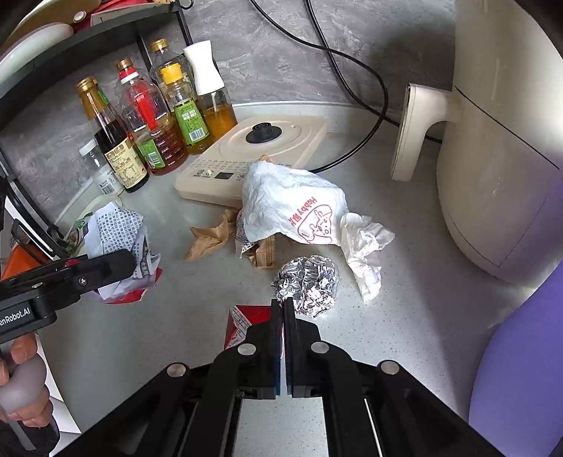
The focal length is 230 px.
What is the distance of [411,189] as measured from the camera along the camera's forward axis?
0.244 m

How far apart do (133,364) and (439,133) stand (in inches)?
19.49

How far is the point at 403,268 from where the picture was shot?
0.181 metres

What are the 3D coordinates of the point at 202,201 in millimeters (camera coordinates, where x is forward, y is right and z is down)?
(276, -100, -35)

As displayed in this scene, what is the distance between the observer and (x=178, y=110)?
1.100ft

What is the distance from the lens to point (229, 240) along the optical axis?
239 millimetres

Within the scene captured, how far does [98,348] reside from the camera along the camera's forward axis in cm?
17.1

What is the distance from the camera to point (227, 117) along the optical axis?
0.381 metres

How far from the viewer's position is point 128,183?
0.354m

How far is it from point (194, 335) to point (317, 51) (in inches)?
16.10

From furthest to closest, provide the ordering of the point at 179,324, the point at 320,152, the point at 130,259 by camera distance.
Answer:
the point at 320,152 → the point at 179,324 → the point at 130,259

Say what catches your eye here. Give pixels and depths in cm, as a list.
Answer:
- red carton scrap (242, 321): 13.2 cm
- foil ball (308, 284): 15.0 cm

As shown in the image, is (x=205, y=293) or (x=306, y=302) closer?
(x=306, y=302)

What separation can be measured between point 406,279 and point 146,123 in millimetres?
428

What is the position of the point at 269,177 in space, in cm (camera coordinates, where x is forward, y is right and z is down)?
(17.6, -0.9, -4.0)

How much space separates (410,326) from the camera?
14.7 centimetres

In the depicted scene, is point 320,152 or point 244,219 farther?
point 320,152

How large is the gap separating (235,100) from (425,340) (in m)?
0.493
